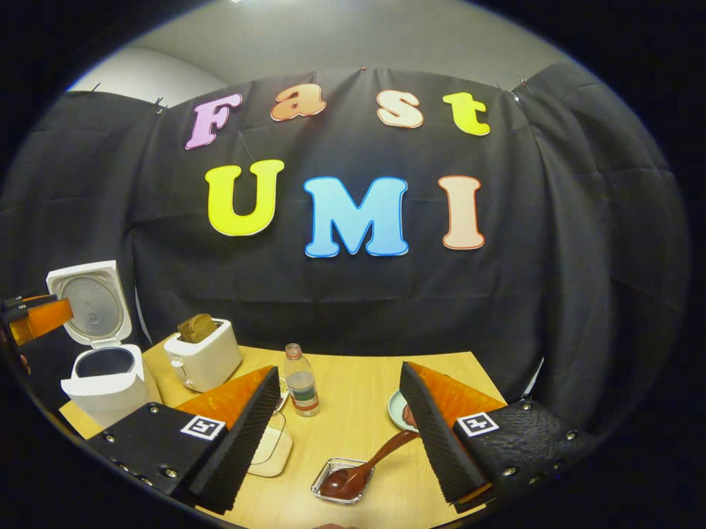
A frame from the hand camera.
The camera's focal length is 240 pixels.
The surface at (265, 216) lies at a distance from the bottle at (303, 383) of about 644 mm.
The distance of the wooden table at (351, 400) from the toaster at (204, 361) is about 384 mm.
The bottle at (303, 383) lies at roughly 406 mm from the camera.
